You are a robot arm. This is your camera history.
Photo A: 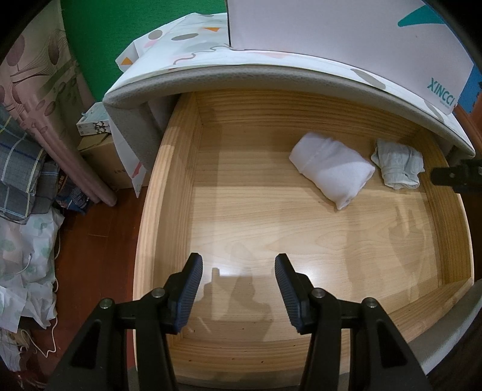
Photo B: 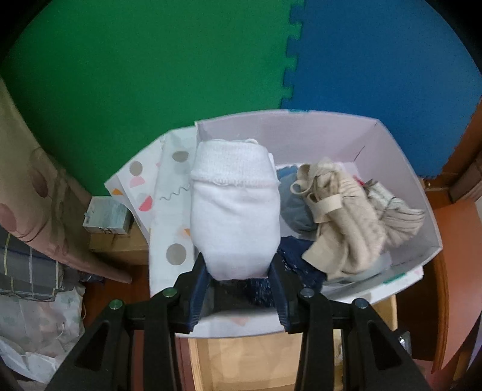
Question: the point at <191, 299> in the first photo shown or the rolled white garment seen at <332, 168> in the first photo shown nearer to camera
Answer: the point at <191, 299> in the first photo shown

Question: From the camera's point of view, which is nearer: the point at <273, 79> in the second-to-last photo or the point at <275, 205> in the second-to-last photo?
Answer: the point at <273, 79> in the second-to-last photo

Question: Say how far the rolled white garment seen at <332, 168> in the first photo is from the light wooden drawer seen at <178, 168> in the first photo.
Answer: approx. 15.0 cm

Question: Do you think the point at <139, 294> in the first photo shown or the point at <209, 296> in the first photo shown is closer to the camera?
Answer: the point at <139, 294> in the first photo shown

